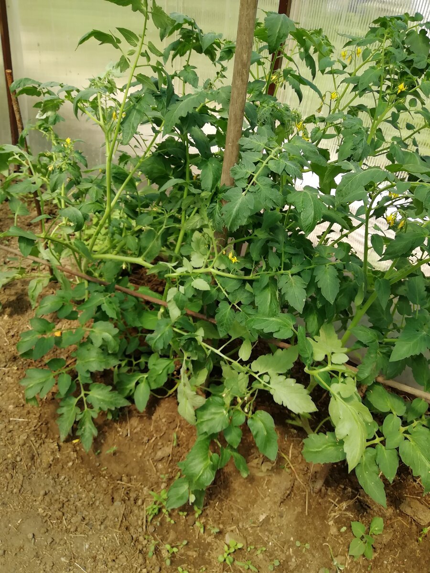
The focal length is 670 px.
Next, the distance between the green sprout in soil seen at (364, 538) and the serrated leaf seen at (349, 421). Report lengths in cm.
25.7
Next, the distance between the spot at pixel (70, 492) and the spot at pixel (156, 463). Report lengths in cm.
13.8
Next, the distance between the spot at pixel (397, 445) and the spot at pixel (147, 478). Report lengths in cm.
39.0
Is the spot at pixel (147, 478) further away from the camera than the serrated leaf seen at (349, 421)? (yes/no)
Yes
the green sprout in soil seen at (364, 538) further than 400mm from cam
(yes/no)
Yes
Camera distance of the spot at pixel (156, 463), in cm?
105.2
